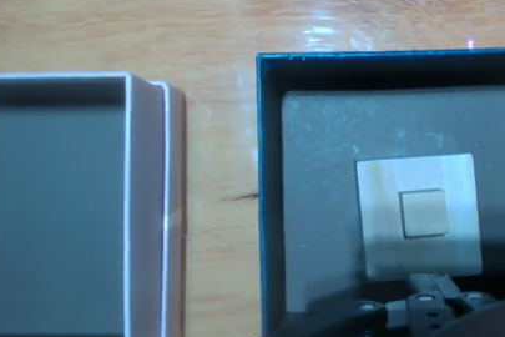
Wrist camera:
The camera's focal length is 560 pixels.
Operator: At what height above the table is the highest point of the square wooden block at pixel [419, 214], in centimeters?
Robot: 7.4 cm
